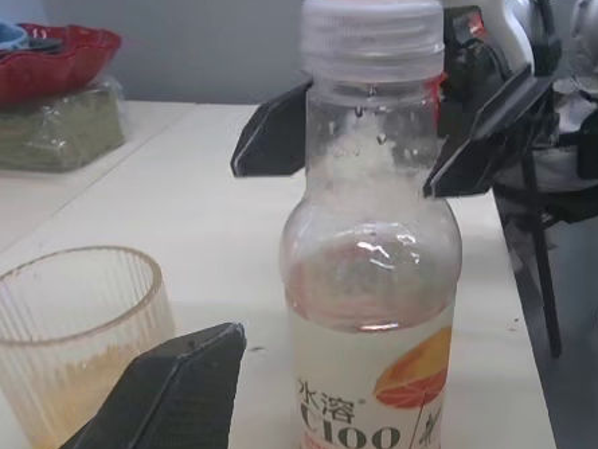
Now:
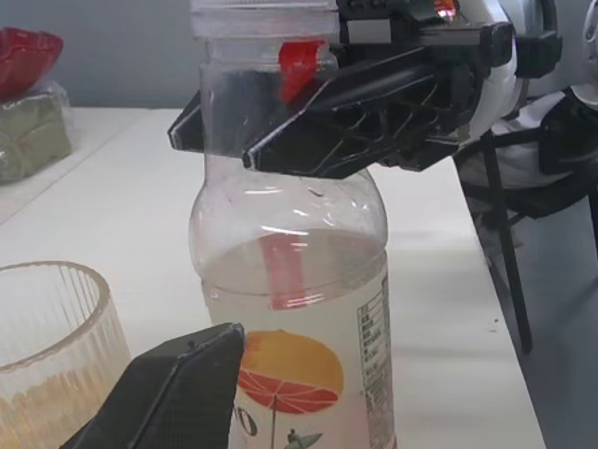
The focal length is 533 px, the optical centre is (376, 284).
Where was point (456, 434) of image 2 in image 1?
[469, 424]
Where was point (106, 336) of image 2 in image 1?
[159, 315]
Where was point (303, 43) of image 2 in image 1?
moved
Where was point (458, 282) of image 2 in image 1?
[483, 283]
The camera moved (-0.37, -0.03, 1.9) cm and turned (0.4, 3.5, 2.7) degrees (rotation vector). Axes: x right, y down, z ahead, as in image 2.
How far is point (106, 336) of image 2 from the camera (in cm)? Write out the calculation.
Same point in image 1: (159, 315)
Lens distortion: small
Corrected for the turn = (159, 315) rotated by (-0.4, -3.5, -2.7) degrees = (122, 331)
Shift in x = 122 − 106 = 16 px
Pixels from centre = 122 − 376 = -254 px
Depth = (focal length × move right − pixels from centre × move ahead) / shift = (533 × (-0.37) − (-254) × 1.9) / 16 = (-197.21 − (-482.6)) / 16 = 285.39 / 16 = 17.8 cm
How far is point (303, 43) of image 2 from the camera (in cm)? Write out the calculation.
Same point in image 1: it moved, so can't triangulate
Depth ≈ 13.3 cm
